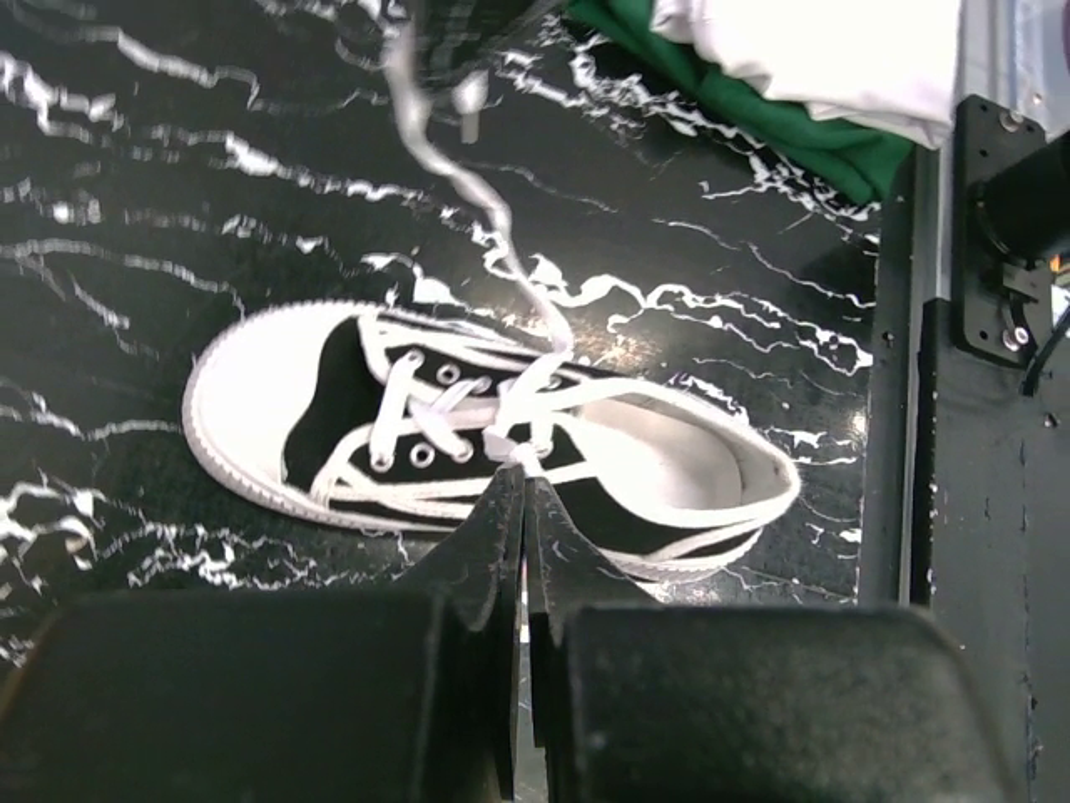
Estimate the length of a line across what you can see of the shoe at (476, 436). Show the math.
Real size: about 23.3 cm
Opposite edges: (188, 386), (797, 492)
Size in pixels = sqrt((797 - 188)^2 + (492 - 386)^2) = 618 px
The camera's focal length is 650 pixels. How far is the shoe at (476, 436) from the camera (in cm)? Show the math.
Distance = focal length * real size / size in pixels = 650 * 23.3 / 618 = 24.5 cm
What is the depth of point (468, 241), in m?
0.335
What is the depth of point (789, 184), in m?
0.401
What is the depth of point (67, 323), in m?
0.277
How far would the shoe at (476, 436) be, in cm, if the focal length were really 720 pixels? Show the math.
Distance = focal length * real size / size in pixels = 720 * 23.3 / 618 = 27.1 cm
